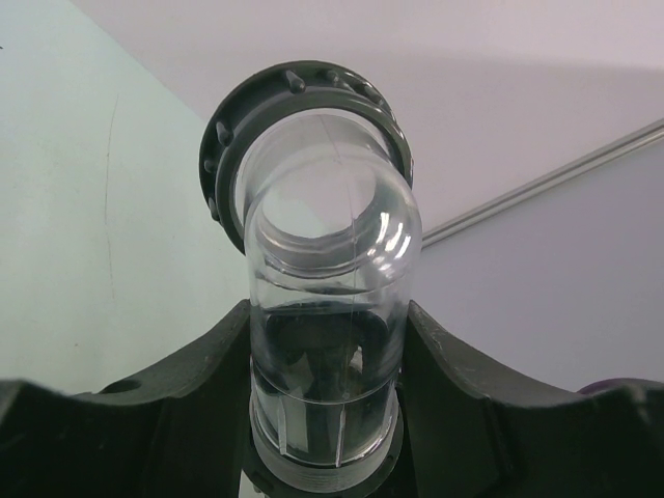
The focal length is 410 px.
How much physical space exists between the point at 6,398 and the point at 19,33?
41.9 centimetres

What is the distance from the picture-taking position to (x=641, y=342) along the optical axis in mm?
726

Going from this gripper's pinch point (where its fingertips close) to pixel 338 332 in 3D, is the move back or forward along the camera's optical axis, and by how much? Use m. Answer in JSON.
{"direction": "back", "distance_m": 0.036}

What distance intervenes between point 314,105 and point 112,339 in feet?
0.85

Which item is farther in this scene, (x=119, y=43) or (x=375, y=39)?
(x=375, y=39)

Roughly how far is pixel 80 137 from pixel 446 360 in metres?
0.37

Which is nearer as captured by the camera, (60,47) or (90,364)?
(90,364)

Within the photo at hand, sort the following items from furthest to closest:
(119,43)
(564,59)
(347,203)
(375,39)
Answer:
(564,59) → (375,39) → (119,43) → (347,203)

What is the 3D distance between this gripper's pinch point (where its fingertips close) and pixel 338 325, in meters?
0.04

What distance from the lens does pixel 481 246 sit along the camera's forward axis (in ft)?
3.11

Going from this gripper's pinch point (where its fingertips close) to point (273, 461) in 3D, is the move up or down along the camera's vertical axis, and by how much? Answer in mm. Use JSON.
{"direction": "down", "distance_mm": 54}

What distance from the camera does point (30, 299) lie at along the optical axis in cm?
25.4

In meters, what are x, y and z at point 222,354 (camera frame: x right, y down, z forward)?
(-0.027, 0.024, 0.095)

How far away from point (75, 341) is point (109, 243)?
0.296 ft

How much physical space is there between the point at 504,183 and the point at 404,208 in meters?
0.87

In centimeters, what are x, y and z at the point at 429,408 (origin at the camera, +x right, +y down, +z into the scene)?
(2.3, 4.0, 10.4)

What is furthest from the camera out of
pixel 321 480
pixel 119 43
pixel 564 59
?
pixel 564 59

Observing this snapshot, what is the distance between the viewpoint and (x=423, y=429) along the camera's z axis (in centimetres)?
10.9

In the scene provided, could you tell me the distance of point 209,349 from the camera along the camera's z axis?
0.10 meters

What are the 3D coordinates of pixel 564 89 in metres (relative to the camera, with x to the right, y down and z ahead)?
(0.388, -0.279, 0.691)

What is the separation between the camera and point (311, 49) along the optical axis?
0.55 metres

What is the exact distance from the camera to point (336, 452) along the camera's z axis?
0.13m

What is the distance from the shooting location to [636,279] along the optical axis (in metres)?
0.76

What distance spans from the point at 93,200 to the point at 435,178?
66.0cm

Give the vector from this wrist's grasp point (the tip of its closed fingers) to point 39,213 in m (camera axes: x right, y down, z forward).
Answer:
(-0.208, -0.046, 0.134)

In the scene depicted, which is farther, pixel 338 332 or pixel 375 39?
pixel 375 39

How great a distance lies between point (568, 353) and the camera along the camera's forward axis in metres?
0.79
